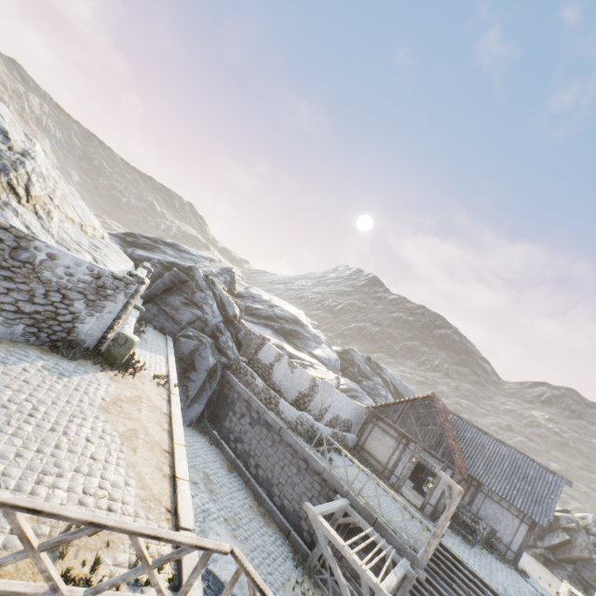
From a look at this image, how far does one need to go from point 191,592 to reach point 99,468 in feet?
9.91

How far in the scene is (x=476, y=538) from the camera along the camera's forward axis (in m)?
16.5

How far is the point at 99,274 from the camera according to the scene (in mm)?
9602

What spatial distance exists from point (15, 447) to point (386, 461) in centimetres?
1820

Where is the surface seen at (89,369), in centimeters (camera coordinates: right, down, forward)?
(-671, 230, 961)

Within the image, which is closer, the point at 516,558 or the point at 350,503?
the point at 350,503

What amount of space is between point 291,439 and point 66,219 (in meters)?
17.5

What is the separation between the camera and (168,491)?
22.2 ft

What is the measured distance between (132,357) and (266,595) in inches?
397

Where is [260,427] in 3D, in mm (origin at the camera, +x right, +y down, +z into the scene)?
(-2122, 7309, 16766)

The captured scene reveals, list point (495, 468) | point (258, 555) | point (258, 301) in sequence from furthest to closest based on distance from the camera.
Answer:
1. point (258, 301)
2. point (495, 468)
3. point (258, 555)

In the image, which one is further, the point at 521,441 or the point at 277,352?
the point at 521,441

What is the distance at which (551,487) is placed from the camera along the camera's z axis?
1866 cm

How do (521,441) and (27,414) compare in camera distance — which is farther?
(521,441)

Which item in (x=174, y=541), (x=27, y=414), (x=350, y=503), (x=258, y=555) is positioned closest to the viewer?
(x=174, y=541)

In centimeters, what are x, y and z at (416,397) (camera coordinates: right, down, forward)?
(722, 603, 1812)

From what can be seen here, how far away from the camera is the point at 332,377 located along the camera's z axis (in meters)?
23.6

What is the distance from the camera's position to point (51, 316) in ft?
29.8

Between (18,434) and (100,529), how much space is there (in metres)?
3.55

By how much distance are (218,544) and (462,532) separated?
18.0m

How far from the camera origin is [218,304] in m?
22.0

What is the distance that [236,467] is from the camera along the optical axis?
15891mm

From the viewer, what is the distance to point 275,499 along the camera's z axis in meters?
14.4
